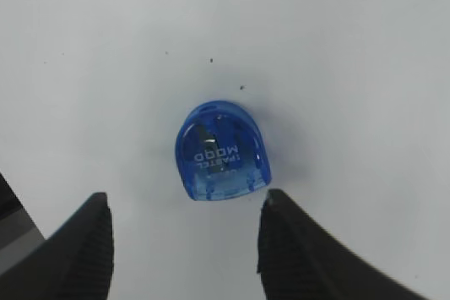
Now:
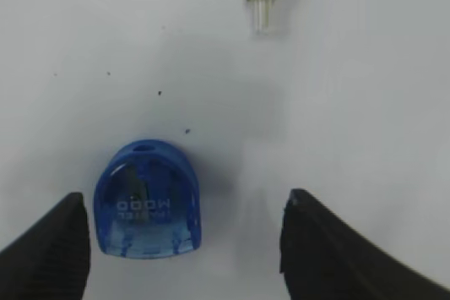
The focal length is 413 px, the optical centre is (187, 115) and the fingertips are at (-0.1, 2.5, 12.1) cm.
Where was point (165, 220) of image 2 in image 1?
[236, 163]
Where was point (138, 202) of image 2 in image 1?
[211, 152]
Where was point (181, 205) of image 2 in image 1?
[248, 149]
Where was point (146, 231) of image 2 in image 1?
[223, 177]
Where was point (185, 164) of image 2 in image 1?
[244, 114]
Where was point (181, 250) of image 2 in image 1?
[256, 187]
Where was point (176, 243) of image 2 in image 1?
[250, 182]
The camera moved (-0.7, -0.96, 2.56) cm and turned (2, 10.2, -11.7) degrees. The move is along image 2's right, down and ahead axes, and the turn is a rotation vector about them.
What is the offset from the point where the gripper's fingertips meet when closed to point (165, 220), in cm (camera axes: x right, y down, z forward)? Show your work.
Same point in image 1: (236, 163)
Lens distortion: small
Corrected for the turn = (236, 163) rotated by (-2, -10.2, 11.7) degrees = (151, 179)
Shift in y = 179 - 220 = -41 px
Pixels from centre = 179 - 115 = 64 px
Depth = (focal length × move down - pixels from centre × move ahead) / shift = (413 × (-0.96) - 64 × 2.56) / (-41) = (-396.48 - 163.84) / (-41) = -560.32 / (-41) = 13.7 cm
Right of the camera = (x - centre x) × depth / focal length = (165 - 187) × 13.7 / 413 = -0.7 cm
Down from the camera = (y - centre y) × depth / focal length = (220 - 115) × 13.7 / 413 = 3.5 cm
From the fingertips = (right, down, depth) - fingertips = (-0.7, 3.5, 13.7) - (-0.1, 2.5, 12.1) = (-0.6, 1.0, 1.6) cm
If I closed now, would that point be between the fingertips? maybe
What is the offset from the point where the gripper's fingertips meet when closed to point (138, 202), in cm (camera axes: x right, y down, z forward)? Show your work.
Same point in image 1: (211, 152)
Lens distortion: small
Corrected for the turn = (211, 152) rotated by (-2, -10.2, 11.7) degrees = (128, 163)
Shift in y = 163 - 202 = -39 px
Pixels from centre = 163 - 115 = 48 px
Depth = (focal length × move down - pixels from centre × move ahead) / shift = (413 × (-0.96) - 48 × 2.56) / (-39) = (-396.48 - 122.88) / (-39) = -519.36 / (-39) = 13.3 cm
Right of the camera = (x - centre x) × depth / focal length = (138 - 187) × 13.3 / 413 = -1.6 cm
Down from the camera = (y - centre y) × depth / focal length = (202 - 115) × 13.3 / 413 = 2.8 cm
From the fingertips = (right, down, depth) - fingertips = (-1.6, 2.8, 13.3) - (-0.1, 2.5, 12.1) = (-1.5, 0.3, 1.2) cm
If I closed now, would that point be between the fingertips? maybe
